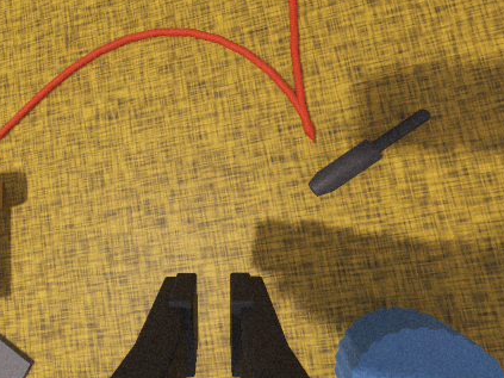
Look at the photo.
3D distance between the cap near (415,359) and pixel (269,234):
3.0 in
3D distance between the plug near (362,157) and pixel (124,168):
5.0 in
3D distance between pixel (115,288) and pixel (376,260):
5.5 in
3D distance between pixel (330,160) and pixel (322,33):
2.7 in
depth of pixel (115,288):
6.6 in
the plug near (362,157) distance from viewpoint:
6.0 in
